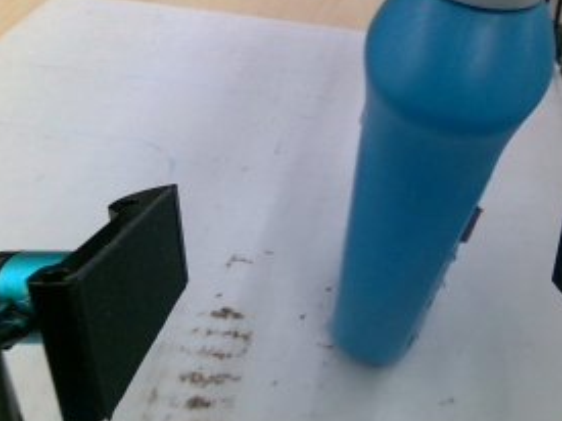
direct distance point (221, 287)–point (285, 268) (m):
0.036
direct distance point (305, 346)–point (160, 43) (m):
0.304
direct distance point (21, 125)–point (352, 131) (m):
0.237
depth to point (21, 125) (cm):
33.5
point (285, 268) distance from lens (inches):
10.0
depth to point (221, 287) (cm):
24.9
